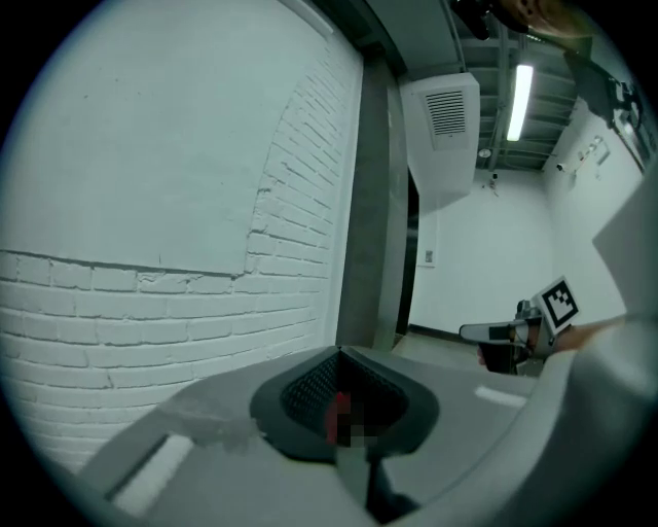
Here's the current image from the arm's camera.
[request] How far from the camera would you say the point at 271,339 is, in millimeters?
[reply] approx. 496 mm
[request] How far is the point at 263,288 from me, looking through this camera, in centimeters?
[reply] approx. 47 cm
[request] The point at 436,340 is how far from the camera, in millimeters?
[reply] approx. 2226 mm
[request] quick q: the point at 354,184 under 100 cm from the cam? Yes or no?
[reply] yes
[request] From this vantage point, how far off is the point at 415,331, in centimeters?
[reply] approx. 249 cm
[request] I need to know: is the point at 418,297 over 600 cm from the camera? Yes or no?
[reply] no
